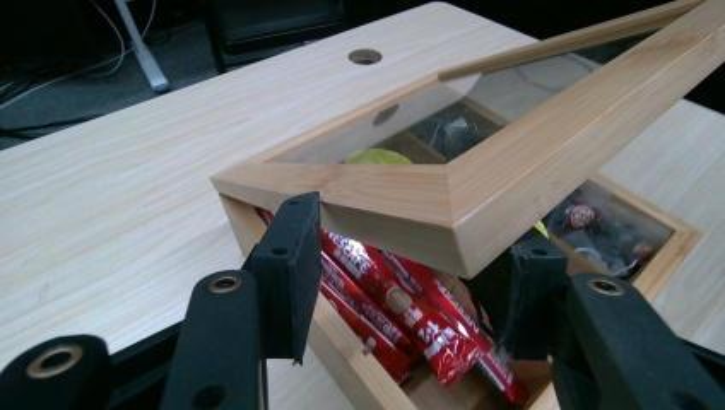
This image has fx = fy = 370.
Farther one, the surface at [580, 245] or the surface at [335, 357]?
The surface at [580, 245].
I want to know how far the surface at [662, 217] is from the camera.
24.7 centimeters.
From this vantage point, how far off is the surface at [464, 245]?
7.2 centimeters.
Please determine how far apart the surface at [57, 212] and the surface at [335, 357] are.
31.2 centimeters.
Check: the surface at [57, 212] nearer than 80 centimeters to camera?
Yep.
